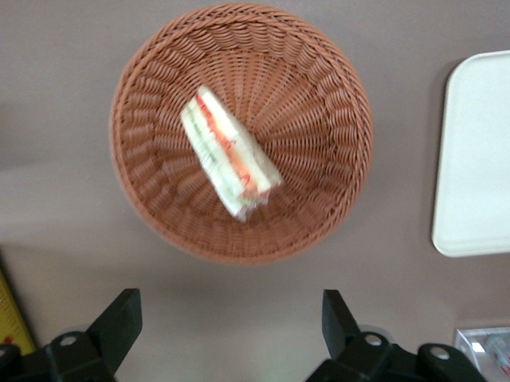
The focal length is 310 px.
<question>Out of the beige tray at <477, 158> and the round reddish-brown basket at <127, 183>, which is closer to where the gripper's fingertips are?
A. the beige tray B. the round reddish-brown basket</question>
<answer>B.</answer>
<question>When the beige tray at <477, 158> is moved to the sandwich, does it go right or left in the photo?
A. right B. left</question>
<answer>B.</answer>
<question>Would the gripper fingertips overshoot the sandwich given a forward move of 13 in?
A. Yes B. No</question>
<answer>A.</answer>
